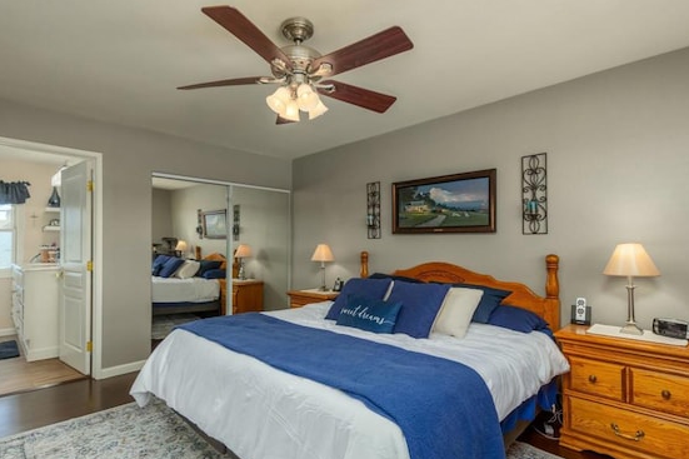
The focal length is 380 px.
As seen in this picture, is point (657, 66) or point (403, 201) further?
point (403, 201)

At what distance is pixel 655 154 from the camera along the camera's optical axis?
8.66 feet

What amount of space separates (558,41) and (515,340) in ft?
6.23

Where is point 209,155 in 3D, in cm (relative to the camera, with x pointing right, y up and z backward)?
(-163, 88, -456)

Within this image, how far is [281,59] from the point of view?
193 cm

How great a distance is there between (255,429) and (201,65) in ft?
7.58

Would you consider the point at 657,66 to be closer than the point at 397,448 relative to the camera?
No

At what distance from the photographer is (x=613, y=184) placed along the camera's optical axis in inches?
110

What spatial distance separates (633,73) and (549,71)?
21.3 inches

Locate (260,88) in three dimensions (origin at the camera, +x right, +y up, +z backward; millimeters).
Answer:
(-672, 1123, -3049)

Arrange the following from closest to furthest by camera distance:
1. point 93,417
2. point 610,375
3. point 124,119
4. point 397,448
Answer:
point 397,448
point 610,375
point 93,417
point 124,119

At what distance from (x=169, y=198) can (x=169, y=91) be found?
5.06ft

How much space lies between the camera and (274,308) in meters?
5.20

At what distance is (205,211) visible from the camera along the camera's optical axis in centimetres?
462

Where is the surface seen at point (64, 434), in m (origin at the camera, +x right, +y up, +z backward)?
(-1.93, -1.41, -2.52)

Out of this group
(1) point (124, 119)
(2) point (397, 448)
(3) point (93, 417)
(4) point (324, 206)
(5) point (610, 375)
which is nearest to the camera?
(2) point (397, 448)

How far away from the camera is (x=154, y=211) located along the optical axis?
4112 mm

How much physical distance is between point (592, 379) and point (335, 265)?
293cm

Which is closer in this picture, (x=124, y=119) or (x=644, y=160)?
(x=644, y=160)

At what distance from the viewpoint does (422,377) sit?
5.44ft

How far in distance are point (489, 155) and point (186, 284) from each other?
3.63 meters

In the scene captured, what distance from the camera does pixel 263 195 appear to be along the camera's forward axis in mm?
5154

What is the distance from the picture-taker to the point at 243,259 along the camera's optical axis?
4.94 m
